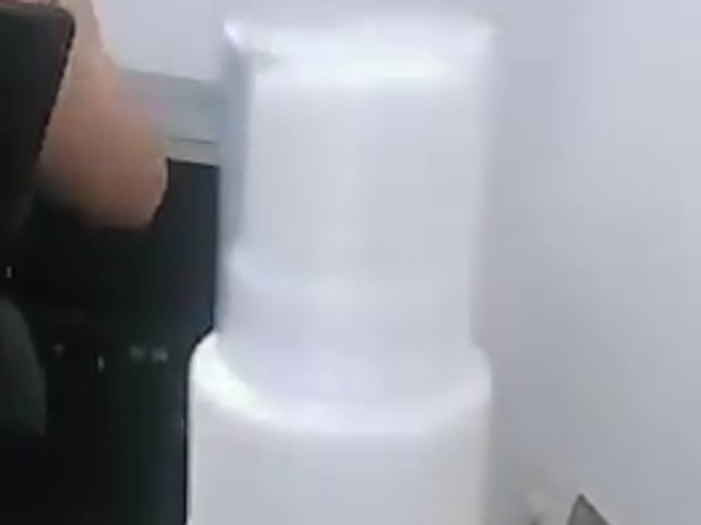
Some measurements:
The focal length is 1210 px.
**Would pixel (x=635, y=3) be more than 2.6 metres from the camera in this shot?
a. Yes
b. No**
b.

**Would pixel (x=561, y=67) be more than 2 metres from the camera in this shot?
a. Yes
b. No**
b.

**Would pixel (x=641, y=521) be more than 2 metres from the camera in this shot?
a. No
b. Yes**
a.

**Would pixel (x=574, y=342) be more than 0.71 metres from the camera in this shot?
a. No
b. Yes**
b.

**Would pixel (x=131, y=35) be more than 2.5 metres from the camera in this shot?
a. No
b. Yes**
a.

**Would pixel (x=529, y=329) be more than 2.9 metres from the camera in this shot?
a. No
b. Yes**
a.

